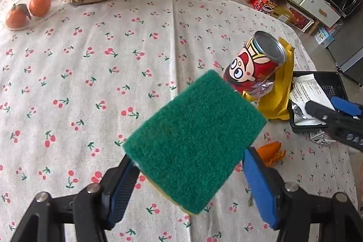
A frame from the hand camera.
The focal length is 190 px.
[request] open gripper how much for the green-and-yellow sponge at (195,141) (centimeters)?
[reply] Maybe 5.6 cm.
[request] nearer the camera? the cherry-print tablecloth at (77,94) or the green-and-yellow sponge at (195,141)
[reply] The green-and-yellow sponge sits closer.
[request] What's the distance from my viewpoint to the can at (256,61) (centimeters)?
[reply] Roughly 20.4 cm from the viewpoint.
